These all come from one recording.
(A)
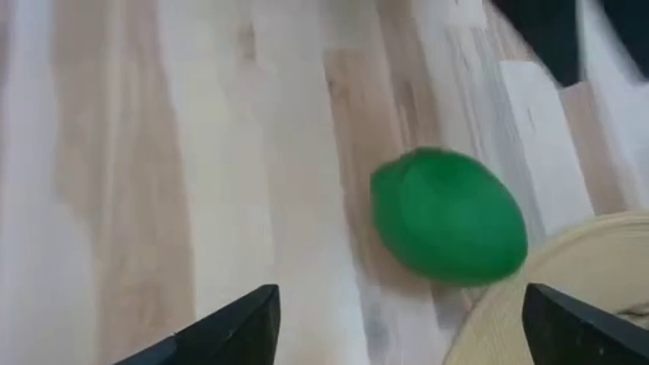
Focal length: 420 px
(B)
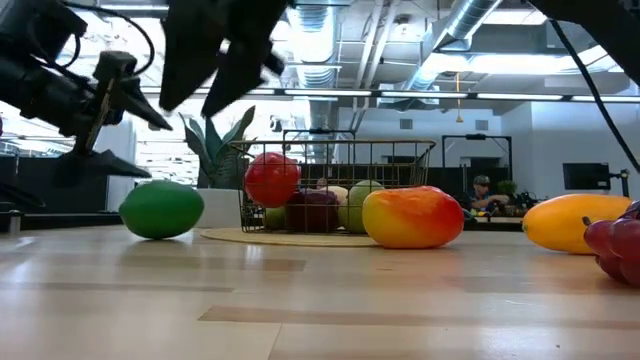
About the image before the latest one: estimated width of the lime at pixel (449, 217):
2.7 inches
